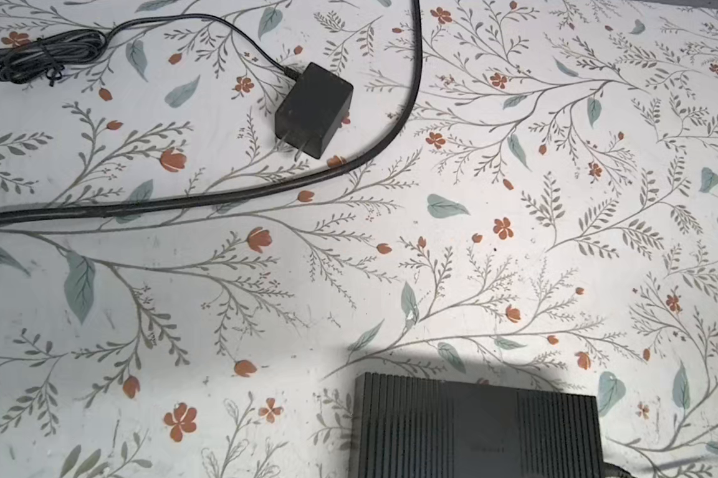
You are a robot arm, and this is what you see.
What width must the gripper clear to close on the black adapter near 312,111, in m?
Roughly 0.039m.
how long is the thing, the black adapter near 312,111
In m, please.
I make the black adapter near 312,111 about 0.054m.
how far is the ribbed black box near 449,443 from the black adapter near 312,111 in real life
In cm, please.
Approximately 20.6cm.
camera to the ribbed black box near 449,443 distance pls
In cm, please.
22.3cm from the camera.
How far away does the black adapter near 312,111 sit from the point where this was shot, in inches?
Roughly 10.8in from the viewpoint.
